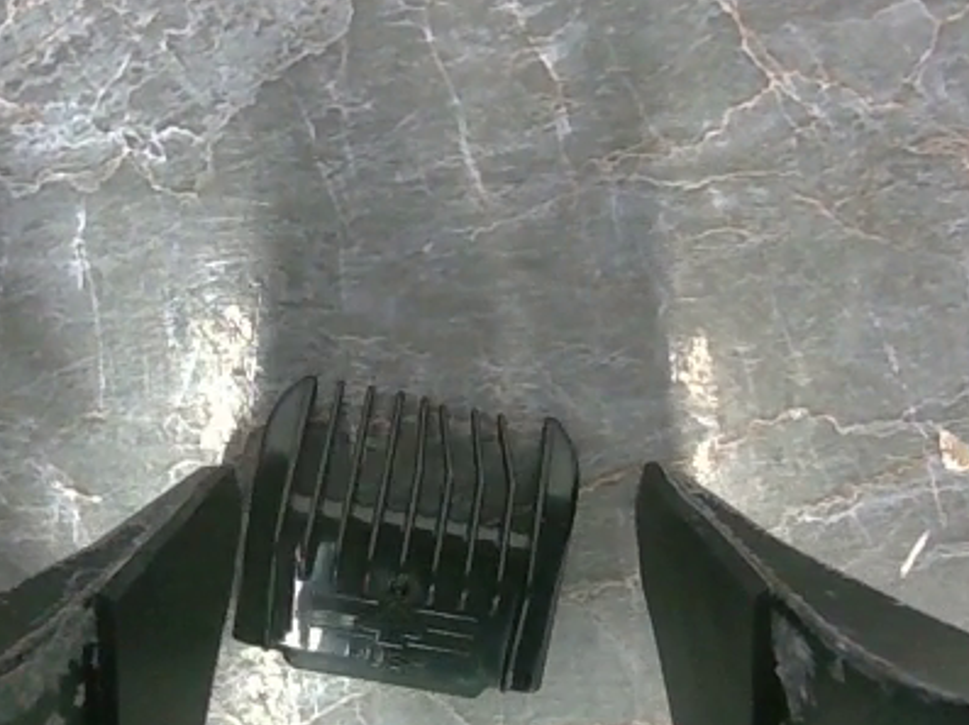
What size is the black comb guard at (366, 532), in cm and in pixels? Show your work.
Physical span ≈ 4.9 cm
Edge pixels: (248, 512), (563, 568)
Span in pixels = √((563 − 248)² + (568 − 512)²) = 320 px
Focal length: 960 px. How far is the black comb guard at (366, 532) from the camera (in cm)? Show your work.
Depth = focal length × physical span / span in pixels = 960 × 4.9 / 320 = 14.7 cm
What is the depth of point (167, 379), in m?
0.15
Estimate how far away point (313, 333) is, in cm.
15.0
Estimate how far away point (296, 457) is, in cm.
14.4
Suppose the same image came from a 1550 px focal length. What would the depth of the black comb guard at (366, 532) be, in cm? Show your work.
Depth = focal length × physical span / span in pixels = 1550 × 4.9 / 320 = 23.7 cm
